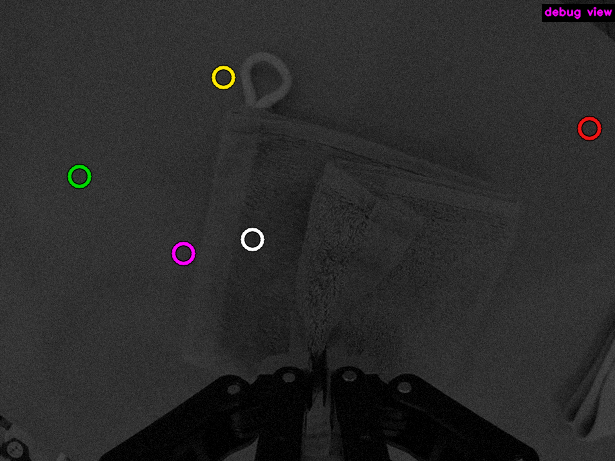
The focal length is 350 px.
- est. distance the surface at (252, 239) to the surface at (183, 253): 5.0 cm.
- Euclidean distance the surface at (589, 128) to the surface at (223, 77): 23.2 cm.
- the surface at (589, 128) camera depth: 16.9 cm.
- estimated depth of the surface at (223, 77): 17.5 cm.
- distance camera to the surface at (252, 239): 19.6 cm.
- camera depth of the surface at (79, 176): 19.6 cm.
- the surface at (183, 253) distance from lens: 21.0 cm.
